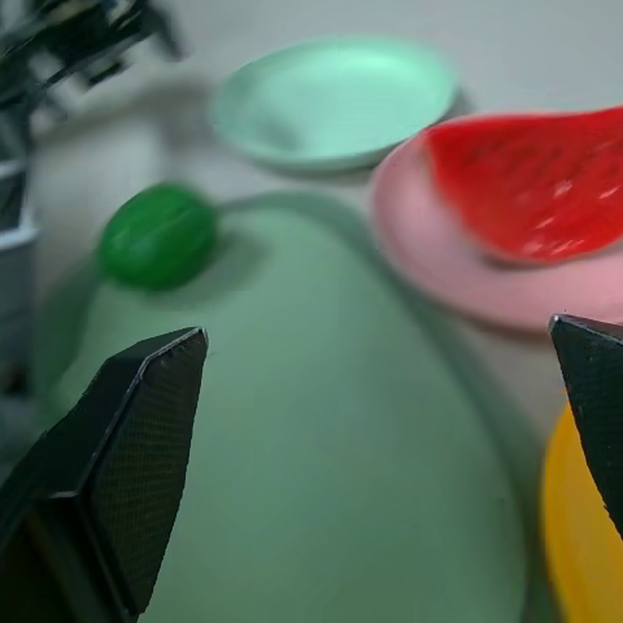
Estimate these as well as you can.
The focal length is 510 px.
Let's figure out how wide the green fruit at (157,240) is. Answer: Just about 54 millimeters.
